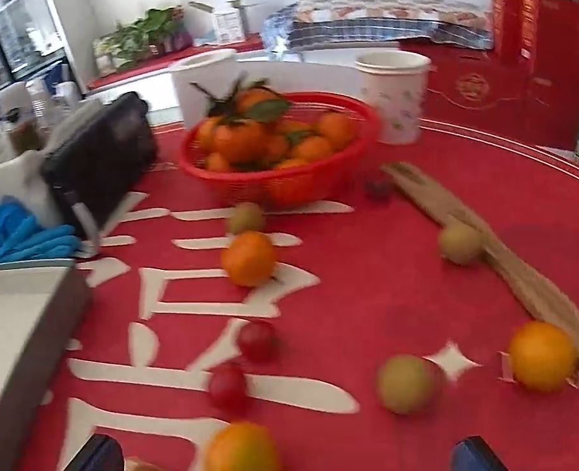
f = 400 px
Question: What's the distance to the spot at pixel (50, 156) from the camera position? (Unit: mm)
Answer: Roughly 298 mm from the viewpoint.

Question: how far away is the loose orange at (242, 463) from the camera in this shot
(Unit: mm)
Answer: Depth: 137 mm.

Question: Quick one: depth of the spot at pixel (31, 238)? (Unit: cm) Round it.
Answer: Around 31 cm.

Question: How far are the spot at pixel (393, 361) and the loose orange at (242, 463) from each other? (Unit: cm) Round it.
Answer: 8 cm or so.

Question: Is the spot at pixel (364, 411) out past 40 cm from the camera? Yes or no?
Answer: No

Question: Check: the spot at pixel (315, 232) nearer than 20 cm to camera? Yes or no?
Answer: No

